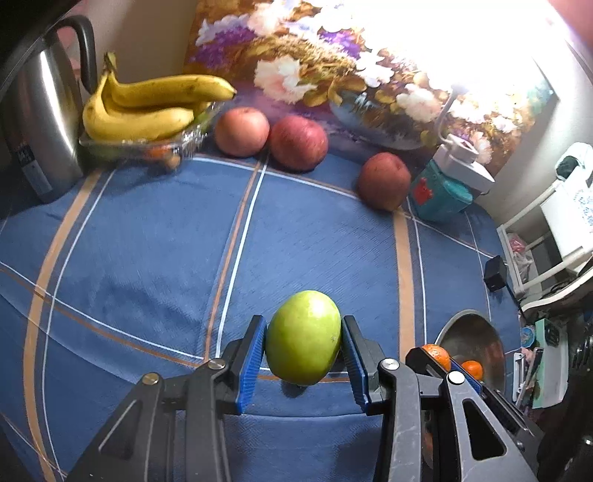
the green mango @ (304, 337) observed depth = 10 cm.
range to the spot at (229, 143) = 25 cm.
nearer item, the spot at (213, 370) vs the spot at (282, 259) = The spot at (213, 370).
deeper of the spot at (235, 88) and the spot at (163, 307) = The spot at (235, 88).
